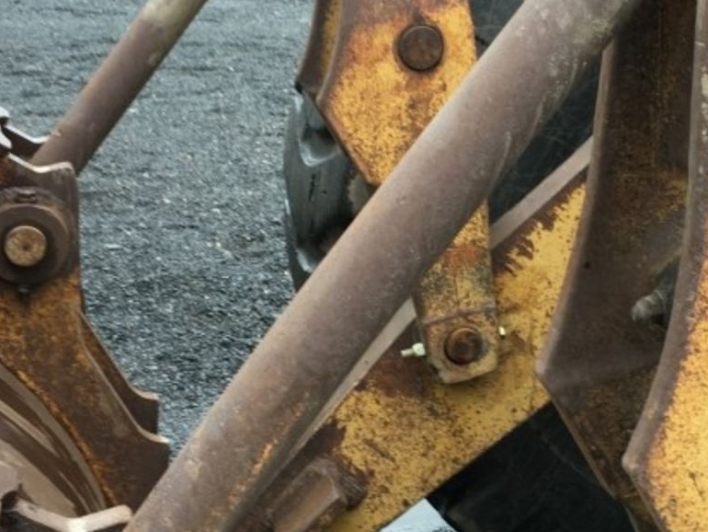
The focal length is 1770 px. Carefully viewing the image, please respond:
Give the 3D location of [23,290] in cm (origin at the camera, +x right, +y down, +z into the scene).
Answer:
(-39, 3, 216)

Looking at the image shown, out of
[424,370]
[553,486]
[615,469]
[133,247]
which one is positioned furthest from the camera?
[133,247]

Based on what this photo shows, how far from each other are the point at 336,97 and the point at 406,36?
0.11 m

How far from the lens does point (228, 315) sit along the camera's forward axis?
436 centimetres

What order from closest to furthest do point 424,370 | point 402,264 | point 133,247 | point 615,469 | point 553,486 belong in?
point 402,264 < point 615,469 < point 424,370 < point 553,486 < point 133,247

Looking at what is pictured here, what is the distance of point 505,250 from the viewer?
2.05 meters

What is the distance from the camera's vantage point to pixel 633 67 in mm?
1345

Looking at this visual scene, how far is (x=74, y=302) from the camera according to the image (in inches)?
86.2

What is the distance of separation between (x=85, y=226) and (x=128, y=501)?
9.20 feet

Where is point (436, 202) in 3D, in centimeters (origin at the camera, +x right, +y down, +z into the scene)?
(6, -4, 118)

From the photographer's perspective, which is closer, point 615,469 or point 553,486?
point 615,469

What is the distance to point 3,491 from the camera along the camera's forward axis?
1.21 m

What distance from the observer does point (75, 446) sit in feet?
7.24

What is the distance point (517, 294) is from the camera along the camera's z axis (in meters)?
2.07

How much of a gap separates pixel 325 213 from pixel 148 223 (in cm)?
257

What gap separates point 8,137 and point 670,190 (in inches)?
41.0

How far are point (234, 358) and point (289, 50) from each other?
3.93 meters

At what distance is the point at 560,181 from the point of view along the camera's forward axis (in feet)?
6.75

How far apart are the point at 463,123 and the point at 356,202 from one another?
1339mm

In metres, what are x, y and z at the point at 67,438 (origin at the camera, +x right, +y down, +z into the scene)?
(-0.35, 0.21, 2.20)

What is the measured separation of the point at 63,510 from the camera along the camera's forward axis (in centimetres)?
193

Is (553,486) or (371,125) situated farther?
(553,486)

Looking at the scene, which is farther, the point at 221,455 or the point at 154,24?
the point at 154,24
